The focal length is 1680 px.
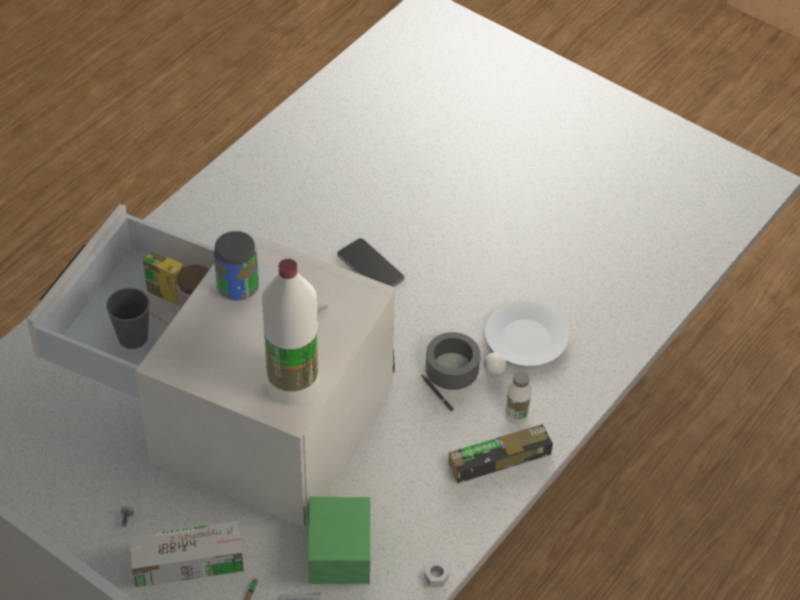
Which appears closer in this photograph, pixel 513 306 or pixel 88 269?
pixel 88 269

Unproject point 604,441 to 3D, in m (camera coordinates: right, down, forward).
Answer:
(0.478, 0.331, 3.921)

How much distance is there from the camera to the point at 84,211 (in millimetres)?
4353

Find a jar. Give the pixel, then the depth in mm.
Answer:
[236, 265], 2915 mm

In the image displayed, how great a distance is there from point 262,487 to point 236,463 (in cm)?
6.6

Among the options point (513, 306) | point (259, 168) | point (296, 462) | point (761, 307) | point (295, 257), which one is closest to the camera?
point (296, 462)

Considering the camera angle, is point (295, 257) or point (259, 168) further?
point (259, 168)

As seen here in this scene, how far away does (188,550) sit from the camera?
9.522 feet

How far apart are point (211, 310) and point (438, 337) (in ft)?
1.61

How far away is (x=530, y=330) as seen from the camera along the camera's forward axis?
130.40 inches

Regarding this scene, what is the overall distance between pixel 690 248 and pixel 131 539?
1.31 metres

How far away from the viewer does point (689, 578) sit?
3689 millimetres

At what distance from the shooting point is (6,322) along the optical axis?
4110 millimetres

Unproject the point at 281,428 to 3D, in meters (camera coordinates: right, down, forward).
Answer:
(-0.199, 0.215, 2.812)

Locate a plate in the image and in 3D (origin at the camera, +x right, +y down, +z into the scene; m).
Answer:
(527, 333), at (0.251, 0.066, 3.307)

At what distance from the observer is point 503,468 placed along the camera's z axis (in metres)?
3.10

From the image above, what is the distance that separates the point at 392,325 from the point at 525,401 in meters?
0.29

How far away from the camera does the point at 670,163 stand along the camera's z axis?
3.62 m

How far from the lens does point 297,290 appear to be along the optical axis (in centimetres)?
265.2
